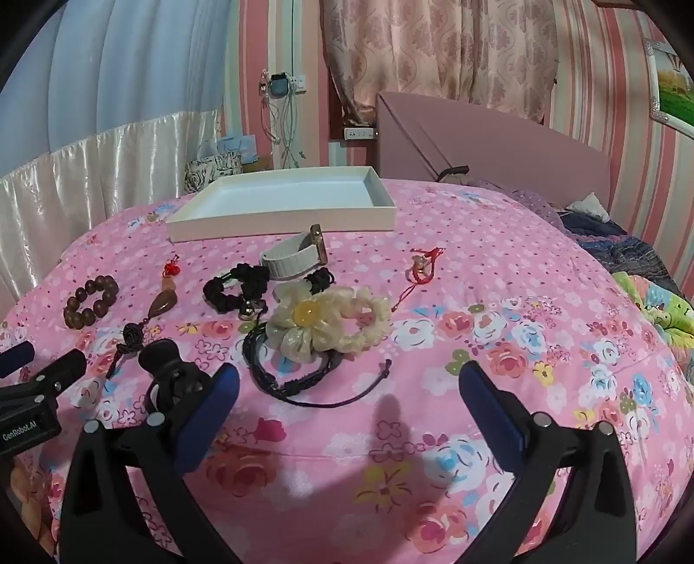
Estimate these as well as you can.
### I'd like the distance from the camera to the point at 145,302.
23.1 cm

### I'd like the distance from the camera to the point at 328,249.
31.4 cm

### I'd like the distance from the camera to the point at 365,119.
116.5 cm

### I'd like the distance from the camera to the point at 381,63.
95.8 cm

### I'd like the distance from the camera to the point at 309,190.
48.9 cm

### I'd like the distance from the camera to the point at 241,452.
12.2 cm

